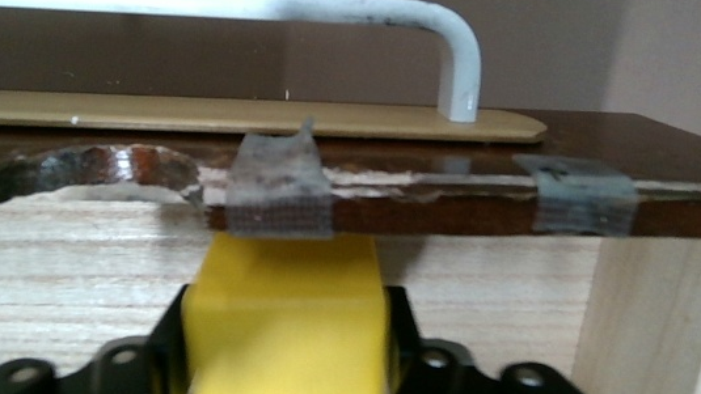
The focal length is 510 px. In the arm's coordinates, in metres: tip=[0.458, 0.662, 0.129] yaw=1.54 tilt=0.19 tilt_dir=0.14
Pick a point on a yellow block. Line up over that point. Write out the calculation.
Yellow block: pixel (286, 335)
Where the gripper would land: (297, 313)
Gap right in the image ≈ -0.002 m
Gap up in the image ≈ 0.022 m, after correcting for the viewing angle (in raw pixels, the point is below the landing spot)
Image right, in the arm's axes = (cos(yaw), sin(yaw)) = (cos(1.54), sin(1.54)) = (0.031, 1.000)
Image up, in the arm's axes = (-sin(yaw), cos(yaw)) = (-1.000, 0.031)
Move = gap right · image right + gap up · image up = -0.002 · (0.031, 1.000) + 0.022 · (-1.000, 0.031) = (-0.022, -0.001) m
Goal = tip + move = (0.458, 0.662) + (-0.022, -0.001) = (0.436, 0.661) m
Distance to move = √((-0.022)² + (-0.001)²) = 0.022 m
Lined up already (within 0.02 m)? 0.022 ≥ 0.02, so no
